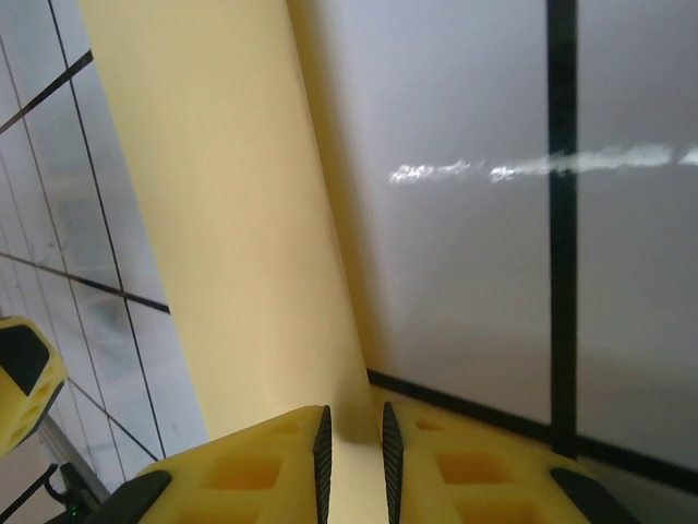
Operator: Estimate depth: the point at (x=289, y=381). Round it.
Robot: 12 cm
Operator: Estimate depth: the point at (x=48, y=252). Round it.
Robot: 30 cm
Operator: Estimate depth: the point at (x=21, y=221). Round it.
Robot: 33 cm
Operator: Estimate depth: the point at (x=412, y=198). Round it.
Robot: 8 cm
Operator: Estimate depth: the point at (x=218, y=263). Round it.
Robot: 13 cm
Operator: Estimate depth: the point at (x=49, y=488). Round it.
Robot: 47 cm
